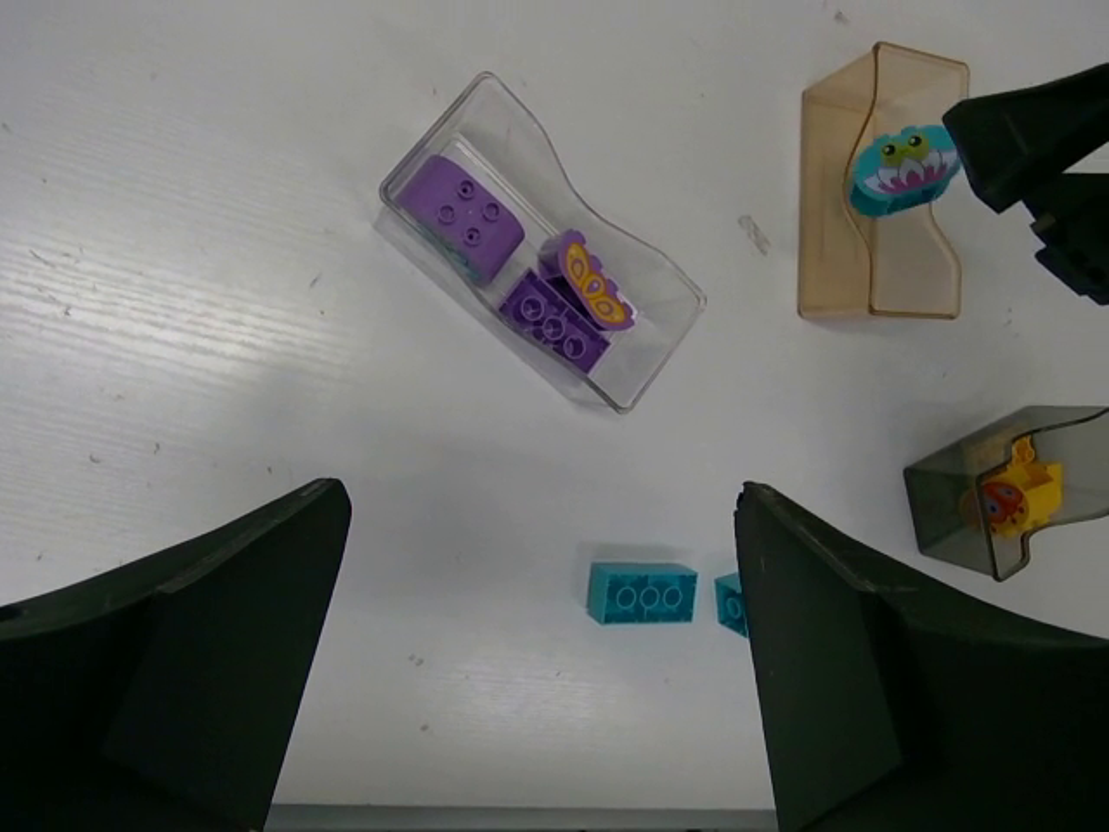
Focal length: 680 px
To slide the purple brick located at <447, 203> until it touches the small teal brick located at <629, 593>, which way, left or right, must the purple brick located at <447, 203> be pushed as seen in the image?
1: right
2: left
1
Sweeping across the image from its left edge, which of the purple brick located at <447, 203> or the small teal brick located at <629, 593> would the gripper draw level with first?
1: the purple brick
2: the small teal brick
1
